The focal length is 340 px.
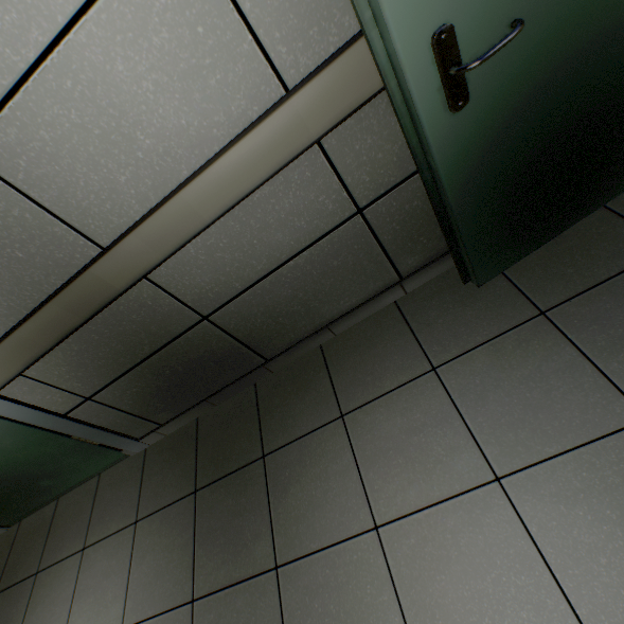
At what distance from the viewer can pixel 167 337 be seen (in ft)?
5.75

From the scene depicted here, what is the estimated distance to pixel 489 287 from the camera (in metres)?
1.63

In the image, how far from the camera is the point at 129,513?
2.12 m

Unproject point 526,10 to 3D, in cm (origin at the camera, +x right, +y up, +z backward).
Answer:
(58, 81, -94)

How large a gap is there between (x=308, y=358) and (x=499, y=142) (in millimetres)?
1367

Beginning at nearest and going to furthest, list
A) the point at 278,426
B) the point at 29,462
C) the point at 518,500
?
the point at 518,500 < the point at 278,426 < the point at 29,462

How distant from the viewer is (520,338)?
1.42 metres

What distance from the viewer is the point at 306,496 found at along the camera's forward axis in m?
1.55

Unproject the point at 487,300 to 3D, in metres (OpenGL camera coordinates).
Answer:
(0.83, 0.05, -1.60)

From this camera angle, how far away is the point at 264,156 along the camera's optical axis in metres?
1.21

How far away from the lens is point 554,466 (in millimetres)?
1138

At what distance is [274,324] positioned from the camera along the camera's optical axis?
1.85m

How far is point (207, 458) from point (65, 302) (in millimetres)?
1169

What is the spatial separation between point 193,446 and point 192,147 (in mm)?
1748

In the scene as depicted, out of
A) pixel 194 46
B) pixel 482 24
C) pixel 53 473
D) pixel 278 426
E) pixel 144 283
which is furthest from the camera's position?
pixel 53 473

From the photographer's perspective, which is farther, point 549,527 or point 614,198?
point 614,198

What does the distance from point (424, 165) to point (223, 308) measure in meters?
1.10

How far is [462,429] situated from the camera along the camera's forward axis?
135cm

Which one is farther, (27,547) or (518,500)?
(27,547)

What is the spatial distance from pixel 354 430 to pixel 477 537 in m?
0.62

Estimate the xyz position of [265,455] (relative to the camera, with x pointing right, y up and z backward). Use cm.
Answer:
(-25, -77, -180)

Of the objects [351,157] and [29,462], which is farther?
[29,462]

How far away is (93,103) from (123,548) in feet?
7.57
